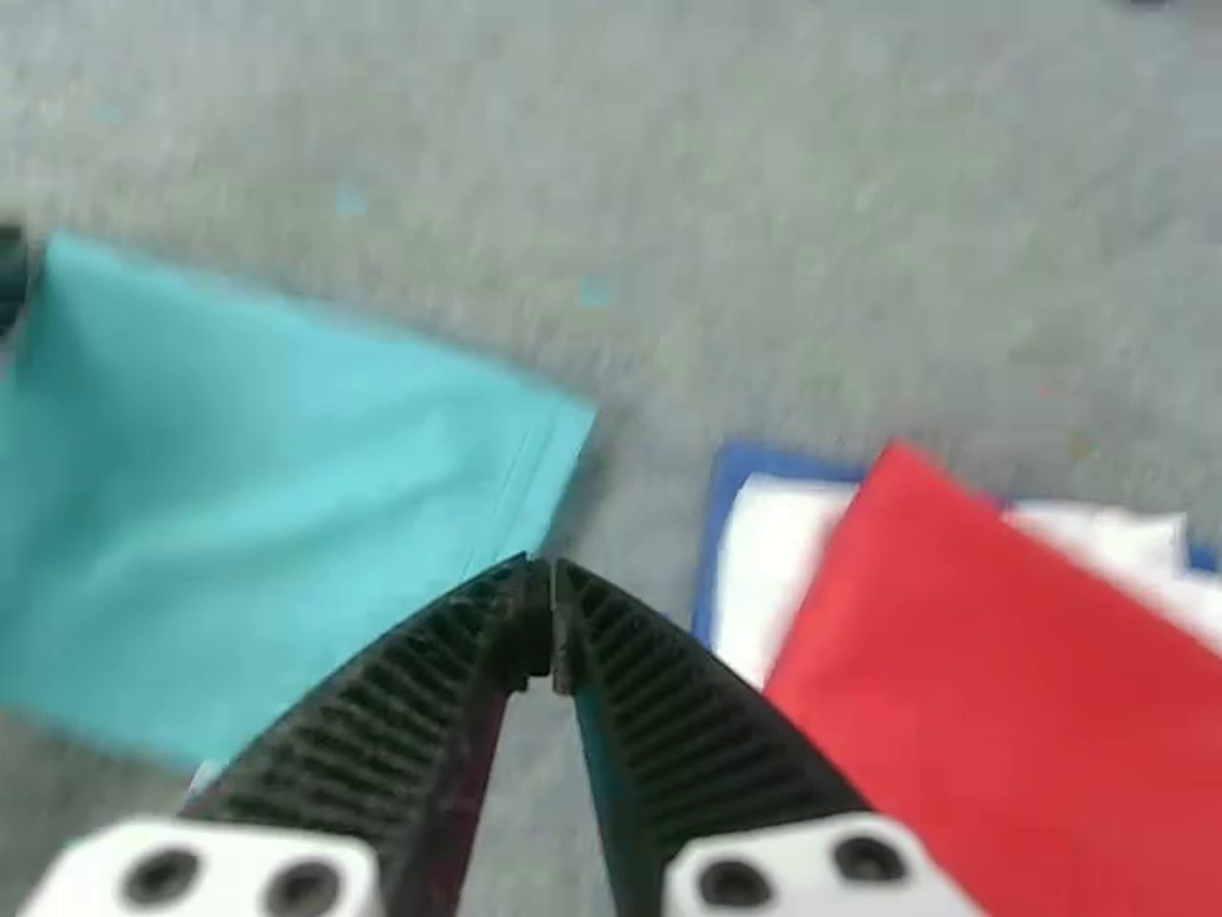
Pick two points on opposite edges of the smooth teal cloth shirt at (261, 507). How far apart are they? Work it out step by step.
Physical size ≈ 15.0 cm
Edges: (180, 761), (325, 308)
Apparent size = sqrt((325 - 180)^2 + (761 - 308)^2) = 476 px
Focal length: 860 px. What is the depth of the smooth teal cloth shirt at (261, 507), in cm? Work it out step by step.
Distance from the camera = focal length * physical size / apparent size = 860 * 15.0 / 476 = 27.1 cm
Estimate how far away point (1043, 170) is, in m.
0.314
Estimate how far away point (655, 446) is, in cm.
29.2
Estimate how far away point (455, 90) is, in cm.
28.9
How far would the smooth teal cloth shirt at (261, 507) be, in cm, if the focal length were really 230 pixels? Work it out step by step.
Distance from the camera = focal length * physical size / apparent size = 230 * 15.0 / 476 = 7.2 cm
